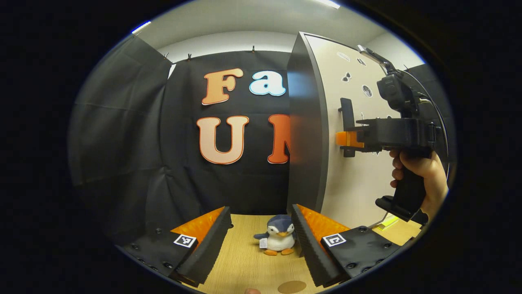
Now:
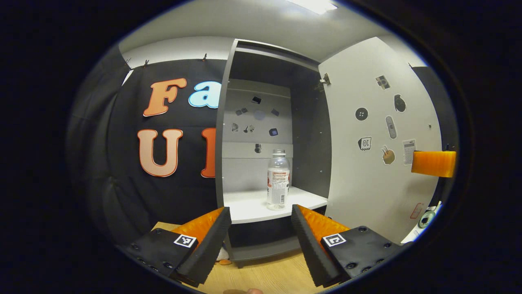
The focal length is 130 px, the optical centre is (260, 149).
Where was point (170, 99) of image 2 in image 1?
[230, 88]
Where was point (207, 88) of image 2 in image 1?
[266, 77]
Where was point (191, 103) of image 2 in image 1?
[252, 91]
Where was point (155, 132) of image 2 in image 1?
[217, 120]
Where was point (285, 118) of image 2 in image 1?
hidden
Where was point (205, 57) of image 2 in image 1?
[254, 49]
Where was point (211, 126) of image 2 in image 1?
[279, 112]
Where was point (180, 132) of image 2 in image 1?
[246, 119]
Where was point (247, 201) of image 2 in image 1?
hidden
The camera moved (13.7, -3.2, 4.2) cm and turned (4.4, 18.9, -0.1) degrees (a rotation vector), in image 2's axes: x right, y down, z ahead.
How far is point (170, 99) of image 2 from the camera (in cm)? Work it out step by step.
Match in image 1: (230, 88)
Lens distortion: too large to triangulate
Depth by eye ≈ 63.1 cm
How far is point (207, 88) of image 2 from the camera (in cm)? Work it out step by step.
Match in image 1: (266, 77)
Lens distortion: too large to triangulate
Depth by eye ≈ 71.6 cm
